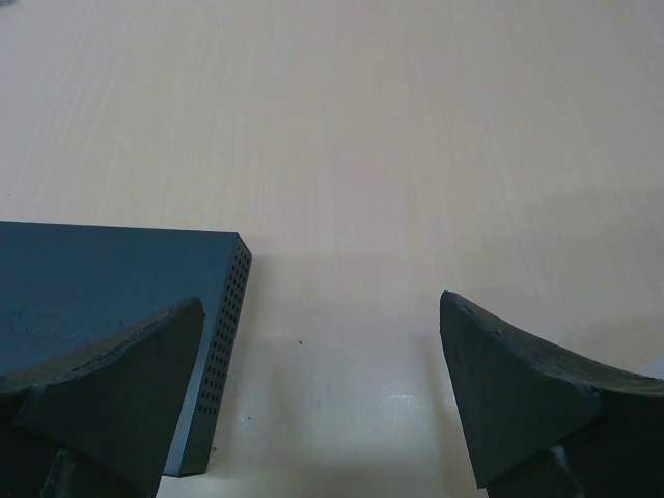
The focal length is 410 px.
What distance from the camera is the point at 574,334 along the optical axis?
0.574 ft

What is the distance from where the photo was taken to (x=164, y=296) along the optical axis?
0.173 m

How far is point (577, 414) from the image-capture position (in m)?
0.065

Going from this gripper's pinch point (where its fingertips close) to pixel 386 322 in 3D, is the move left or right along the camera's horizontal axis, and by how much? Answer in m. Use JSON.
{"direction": "right", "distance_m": 0.029}

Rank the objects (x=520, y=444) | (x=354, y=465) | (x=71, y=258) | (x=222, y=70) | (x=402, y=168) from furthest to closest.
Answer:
(x=222, y=70)
(x=402, y=168)
(x=71, y=258)
(x=354, y=465)
(x=520, y=444)

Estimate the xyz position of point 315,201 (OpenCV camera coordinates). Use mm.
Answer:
(-10, -27, 220)

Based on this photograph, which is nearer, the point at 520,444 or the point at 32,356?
the point at 520,444

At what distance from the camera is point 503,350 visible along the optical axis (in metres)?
0.093

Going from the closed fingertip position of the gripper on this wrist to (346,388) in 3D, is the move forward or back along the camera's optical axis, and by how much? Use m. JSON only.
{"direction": "forward", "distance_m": 0.025}

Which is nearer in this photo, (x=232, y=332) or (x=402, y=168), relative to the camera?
(x=232, y=332)

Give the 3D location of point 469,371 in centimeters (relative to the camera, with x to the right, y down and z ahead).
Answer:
(3.9, 3.4, 11.7)

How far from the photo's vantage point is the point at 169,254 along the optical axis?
0.181 m

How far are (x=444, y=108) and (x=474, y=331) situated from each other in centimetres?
17.0

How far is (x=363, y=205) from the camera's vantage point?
0.216 meters

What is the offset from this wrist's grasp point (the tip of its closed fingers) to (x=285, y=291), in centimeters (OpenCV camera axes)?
(-1.8, 0.0, 4.8)

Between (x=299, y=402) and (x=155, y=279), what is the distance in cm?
8.1

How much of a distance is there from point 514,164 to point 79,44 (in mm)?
324

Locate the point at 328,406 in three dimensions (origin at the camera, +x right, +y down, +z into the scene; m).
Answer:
(-0.002, 0.065, 0.172)

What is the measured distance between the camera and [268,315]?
193 millimetres

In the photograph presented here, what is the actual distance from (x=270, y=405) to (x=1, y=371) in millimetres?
109

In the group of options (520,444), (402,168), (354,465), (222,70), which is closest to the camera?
(520,444)

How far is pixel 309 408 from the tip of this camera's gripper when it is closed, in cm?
5.2

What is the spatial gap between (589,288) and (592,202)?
0.048 m

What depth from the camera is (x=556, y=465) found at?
0.072 m

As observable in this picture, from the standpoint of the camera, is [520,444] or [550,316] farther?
[550,316]

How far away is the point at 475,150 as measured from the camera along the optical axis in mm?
226

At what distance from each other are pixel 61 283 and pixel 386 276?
147 mm
